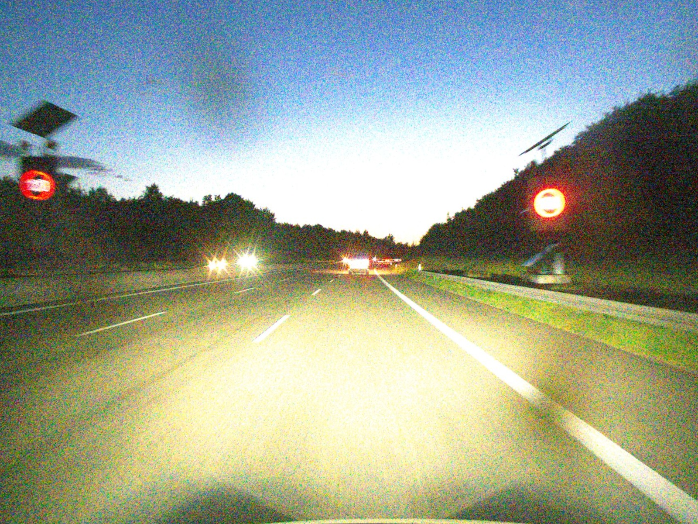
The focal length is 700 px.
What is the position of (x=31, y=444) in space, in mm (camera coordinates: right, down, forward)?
(-2596, 1425, 5845)

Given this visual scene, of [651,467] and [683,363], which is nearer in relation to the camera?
[651,467]

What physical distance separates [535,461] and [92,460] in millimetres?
3402

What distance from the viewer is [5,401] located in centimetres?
748

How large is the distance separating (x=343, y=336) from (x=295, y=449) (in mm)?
8495

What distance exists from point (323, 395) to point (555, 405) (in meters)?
2.55

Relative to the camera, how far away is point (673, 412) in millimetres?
7266

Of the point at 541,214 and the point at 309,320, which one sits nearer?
the point at 309,320

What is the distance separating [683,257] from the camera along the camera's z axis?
21.7 metres

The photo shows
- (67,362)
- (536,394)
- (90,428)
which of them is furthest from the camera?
(67,362)

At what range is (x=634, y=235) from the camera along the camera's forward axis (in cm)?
2810

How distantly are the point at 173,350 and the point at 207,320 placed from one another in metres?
5.88

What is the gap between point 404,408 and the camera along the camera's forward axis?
24.2ft

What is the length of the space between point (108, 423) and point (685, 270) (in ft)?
55.4

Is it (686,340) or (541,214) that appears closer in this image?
(686,340)

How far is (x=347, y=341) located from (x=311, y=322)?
159 inches

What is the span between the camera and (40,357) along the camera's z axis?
10.9 m

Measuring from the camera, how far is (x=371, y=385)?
869cm

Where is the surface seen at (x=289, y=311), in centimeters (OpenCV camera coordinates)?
(-172, 138, 2045)

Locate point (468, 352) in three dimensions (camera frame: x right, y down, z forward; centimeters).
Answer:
(207, 149, 1216)

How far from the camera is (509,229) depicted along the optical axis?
5995 centimetres

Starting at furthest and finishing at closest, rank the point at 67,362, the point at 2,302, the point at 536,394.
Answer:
the point at 2,302 → the point at 67,362 → the point at 536,394

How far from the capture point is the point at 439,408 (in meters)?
7.42
